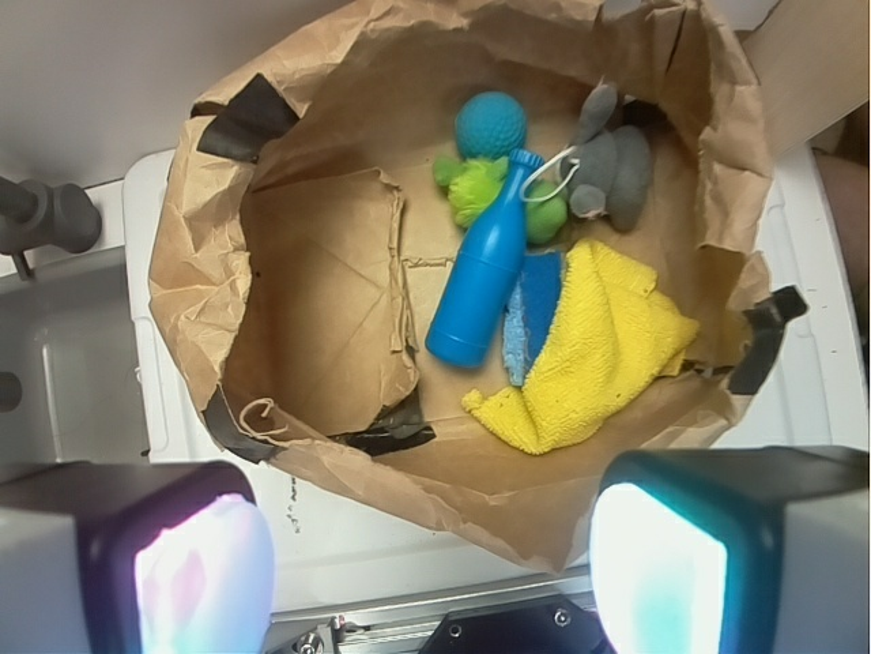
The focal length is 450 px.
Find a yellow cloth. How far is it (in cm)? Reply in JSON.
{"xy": [618, 334], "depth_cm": 23.4}
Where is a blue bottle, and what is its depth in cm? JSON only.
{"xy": [482, 279], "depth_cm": 22.3}
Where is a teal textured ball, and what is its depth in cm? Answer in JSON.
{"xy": [491, 121], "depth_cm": 23.8}
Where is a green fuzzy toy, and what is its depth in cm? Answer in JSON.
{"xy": [472, 183], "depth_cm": 23.6}
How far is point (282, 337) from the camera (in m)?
0.269
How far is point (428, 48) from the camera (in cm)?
22.9
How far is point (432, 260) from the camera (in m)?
0.266
